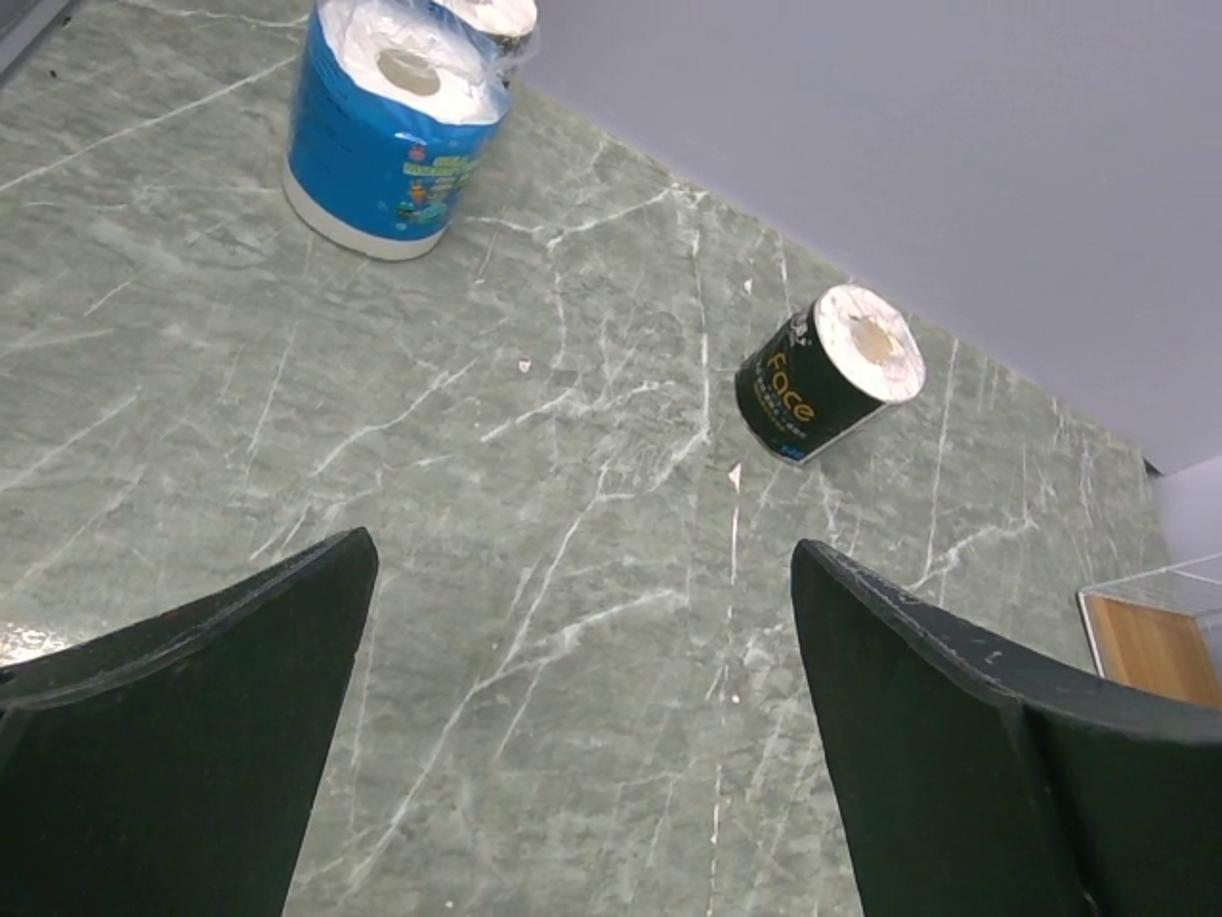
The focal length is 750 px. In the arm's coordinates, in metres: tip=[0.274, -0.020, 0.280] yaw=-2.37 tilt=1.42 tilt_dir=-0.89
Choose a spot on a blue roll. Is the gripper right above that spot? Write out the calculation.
Blue roll: pixel (401, 104)
Where the gripper would land: (322, 739)
Offset right in the picture ~ -0.039 m (as if seen from straight overhead; perspective puts the point's pixel right of the landing spot)
Offset up in the picture ~ 0.296 m
Picture right, in the arm's axes = (cos(yaw), sin(yaw)) = (cos(-2.37), sin(-2.37)) = (-0.717, -0.697)
Picture up, in the arm's axes = (-sin(yaw), cos(yaw)) = (0.697, -0.717)
Move = offset right * picture right + offset up * picture up = -0.039 * (-0.717, -0.697) + 0.296 * (0.697, -0.717) = (0.234, -0.185) m
New position = tip + move = (0.274, -0.020) + (0.234, -0.185) = (0.508, -0.205) m
Length of the move = sqrt(0.234**2 + (-0.185)**2) = 0.298 m
Lined up (within 0.02 m)? 0.298 >= 0.02, so no
